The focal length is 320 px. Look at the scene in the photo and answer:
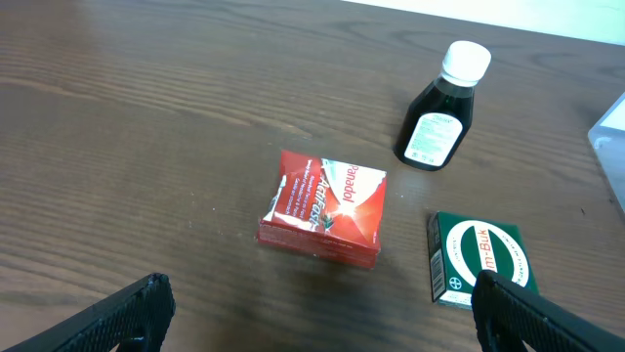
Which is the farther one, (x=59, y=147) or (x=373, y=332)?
(x=59, y=147)

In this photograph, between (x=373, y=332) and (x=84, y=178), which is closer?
(x=373, y=332)

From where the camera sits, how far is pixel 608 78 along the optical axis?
45.0 centimetres

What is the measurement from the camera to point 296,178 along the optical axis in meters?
0.234

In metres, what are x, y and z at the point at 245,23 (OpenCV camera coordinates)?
(-0.100, -0.219, 0.454)

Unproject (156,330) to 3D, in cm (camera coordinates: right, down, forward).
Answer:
(-4.3, 4.2, 8.6)

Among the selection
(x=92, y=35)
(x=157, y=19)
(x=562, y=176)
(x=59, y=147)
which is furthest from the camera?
(x=157, y=19)

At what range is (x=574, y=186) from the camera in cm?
30.4

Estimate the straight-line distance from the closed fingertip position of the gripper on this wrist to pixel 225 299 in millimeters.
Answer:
134

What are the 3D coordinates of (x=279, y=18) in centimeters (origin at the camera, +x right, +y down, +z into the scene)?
(-5.3, -23.8, 47.5)

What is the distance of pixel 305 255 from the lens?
0.233m

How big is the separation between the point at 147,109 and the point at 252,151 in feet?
0.399

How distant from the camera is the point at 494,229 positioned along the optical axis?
23.1 cm

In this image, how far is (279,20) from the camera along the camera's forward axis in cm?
47.0

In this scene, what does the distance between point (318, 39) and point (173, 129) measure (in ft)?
0.811

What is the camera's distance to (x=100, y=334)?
0.209 feet

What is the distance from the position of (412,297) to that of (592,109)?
0.372m

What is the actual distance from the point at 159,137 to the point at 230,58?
15.2 cm

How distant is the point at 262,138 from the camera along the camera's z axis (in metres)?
0.306

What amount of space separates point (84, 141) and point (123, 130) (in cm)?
3.3

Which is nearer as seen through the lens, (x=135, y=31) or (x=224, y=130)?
(x=224, y=130)

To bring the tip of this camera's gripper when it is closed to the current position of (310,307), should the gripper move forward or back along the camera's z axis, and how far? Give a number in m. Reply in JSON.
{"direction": "forward", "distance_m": 0.114}

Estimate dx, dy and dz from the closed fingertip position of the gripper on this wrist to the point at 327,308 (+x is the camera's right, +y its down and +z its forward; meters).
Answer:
(0.009, 0.054, 0.115)

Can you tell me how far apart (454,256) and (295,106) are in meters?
0.217

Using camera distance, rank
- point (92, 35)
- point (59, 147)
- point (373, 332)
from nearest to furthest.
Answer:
point (373, 332), point (59, 147), point (92, 35)

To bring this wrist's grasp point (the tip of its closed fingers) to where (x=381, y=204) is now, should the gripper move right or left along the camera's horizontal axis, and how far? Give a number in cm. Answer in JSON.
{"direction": "right", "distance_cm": 4.9}

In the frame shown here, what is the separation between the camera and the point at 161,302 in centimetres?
8.9
